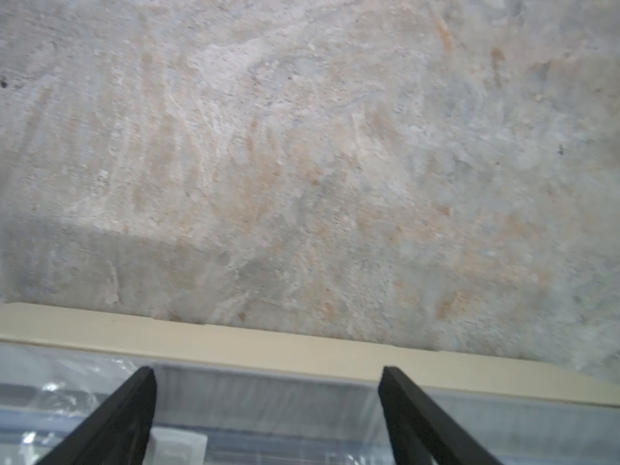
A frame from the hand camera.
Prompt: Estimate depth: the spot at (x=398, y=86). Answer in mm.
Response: The depth is 203 mm.

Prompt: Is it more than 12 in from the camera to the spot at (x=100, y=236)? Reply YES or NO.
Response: NO

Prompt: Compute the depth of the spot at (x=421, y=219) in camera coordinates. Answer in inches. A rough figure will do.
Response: I'd say 8 in.

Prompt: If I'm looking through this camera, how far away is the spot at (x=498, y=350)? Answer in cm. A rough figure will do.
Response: Depth: 20 cm.

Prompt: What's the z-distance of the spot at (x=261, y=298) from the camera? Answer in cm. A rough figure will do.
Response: 16 cm from the camera.

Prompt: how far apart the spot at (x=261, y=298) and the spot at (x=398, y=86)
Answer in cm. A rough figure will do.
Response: Straight line: 17 cm.

